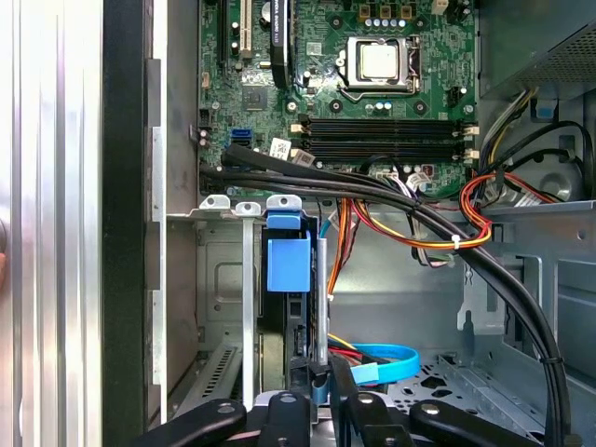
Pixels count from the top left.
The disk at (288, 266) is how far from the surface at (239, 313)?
17.0 cm

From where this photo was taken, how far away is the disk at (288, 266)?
18.3 cm

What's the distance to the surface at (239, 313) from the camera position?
33.6 cm

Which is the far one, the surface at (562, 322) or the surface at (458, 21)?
the surface at (458, 21)

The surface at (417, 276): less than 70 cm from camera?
yes

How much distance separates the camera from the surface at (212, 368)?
27.7 cm

